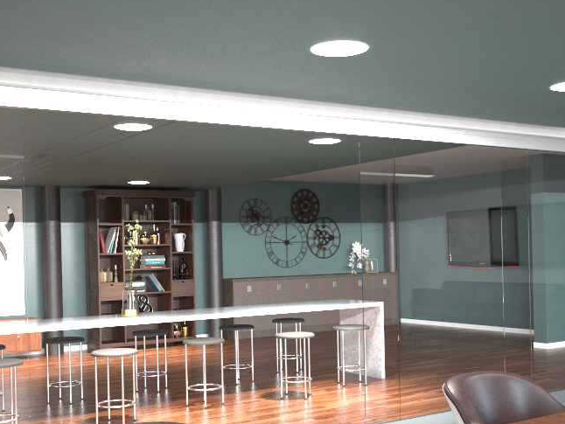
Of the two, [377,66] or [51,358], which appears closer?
[377,66]

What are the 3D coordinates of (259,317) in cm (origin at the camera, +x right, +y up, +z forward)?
(-32, -146, 1065)

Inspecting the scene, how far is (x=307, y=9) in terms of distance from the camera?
9.16 ft

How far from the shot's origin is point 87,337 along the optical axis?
966 cm

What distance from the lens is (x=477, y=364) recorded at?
5.25m

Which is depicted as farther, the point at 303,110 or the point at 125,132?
the point at 125,132

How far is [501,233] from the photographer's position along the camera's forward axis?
545cm

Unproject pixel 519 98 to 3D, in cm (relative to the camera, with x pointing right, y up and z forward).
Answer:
(138, 66, 453)

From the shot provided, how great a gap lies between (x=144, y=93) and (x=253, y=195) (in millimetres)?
7278

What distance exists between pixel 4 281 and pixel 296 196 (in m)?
8.13

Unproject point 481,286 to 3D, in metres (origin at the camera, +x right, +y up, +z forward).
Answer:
(1.37, -0.51, 5.31)

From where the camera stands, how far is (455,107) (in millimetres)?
4761

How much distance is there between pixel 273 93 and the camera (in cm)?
425

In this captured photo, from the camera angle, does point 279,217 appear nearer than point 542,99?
No

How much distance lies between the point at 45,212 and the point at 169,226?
152 cm

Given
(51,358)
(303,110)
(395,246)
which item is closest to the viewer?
(303,110)

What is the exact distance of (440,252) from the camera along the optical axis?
16.8 feet

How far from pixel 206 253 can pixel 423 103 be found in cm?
636

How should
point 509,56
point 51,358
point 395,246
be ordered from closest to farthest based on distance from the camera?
point 509,56
point 395,246
point 51,358

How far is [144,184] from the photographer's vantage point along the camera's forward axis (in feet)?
31.3

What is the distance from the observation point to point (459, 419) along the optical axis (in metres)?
2.30

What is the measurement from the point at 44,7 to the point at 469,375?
1.90 meters

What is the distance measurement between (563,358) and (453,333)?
1185 mm
